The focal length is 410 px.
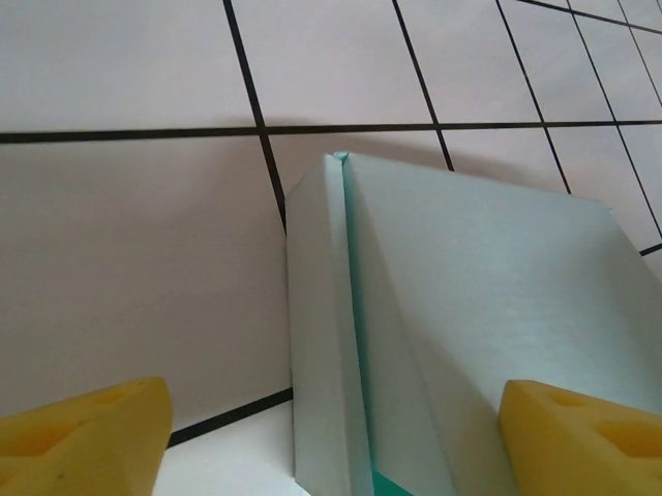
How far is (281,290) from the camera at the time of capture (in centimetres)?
15.1

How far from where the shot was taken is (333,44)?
0.195 m

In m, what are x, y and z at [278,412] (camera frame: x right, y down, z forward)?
(-0.017, 0.056, 0.140)

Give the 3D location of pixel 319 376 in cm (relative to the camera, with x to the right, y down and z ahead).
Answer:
(-0.3, 3.7, 11.9)

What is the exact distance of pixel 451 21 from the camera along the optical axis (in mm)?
246

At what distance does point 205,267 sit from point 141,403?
6.4cm

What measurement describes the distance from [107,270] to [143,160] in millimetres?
40

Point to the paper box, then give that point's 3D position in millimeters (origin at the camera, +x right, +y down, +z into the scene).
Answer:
(467, 310), at (36, 16, 107)

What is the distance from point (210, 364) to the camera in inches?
5.24

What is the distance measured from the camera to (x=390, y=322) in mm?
99

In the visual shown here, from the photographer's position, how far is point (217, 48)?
16.4 cm

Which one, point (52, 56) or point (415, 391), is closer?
point (415, 391)

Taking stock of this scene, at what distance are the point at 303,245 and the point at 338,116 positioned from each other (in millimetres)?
77

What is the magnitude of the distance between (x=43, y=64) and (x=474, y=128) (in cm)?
20.1

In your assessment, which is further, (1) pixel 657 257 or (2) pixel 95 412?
(1) pixel 657 257

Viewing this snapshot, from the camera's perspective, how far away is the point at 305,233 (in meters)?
0.137

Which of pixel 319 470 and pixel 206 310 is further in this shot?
pixel 206 310

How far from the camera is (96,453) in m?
0.067
